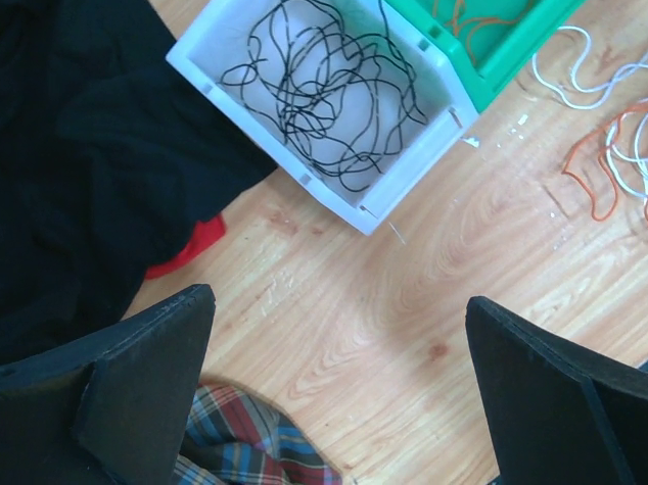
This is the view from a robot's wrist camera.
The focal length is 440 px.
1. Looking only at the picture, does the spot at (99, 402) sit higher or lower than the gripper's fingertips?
lower
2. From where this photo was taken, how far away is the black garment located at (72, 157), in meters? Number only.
0.343
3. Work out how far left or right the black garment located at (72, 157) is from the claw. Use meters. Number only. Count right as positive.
-0.213
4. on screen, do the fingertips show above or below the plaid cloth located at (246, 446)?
above
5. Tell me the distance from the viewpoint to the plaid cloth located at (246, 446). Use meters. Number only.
0.347
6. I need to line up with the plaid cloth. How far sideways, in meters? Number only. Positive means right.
-0.073
